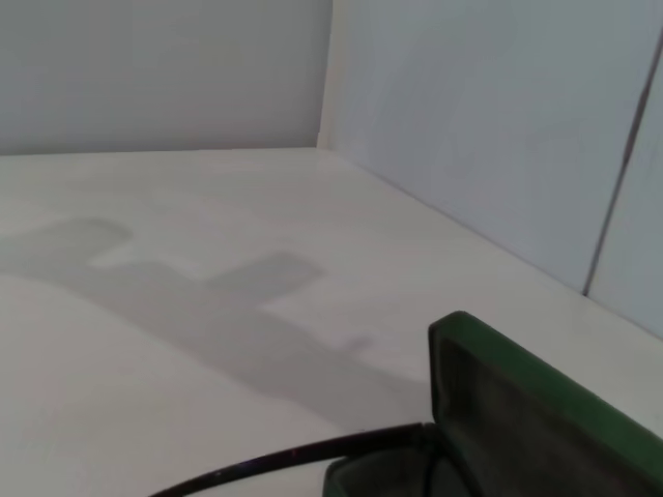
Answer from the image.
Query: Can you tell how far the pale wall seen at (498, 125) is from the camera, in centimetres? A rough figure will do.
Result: 51 cm
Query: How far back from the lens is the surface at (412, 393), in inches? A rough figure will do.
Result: 13 in
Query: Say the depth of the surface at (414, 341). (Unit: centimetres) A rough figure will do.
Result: 38 cm
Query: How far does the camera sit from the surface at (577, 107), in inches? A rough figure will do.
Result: 18 in
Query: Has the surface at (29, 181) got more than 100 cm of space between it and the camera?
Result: no
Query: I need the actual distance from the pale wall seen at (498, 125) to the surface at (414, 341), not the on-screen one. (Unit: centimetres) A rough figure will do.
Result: 22 cm
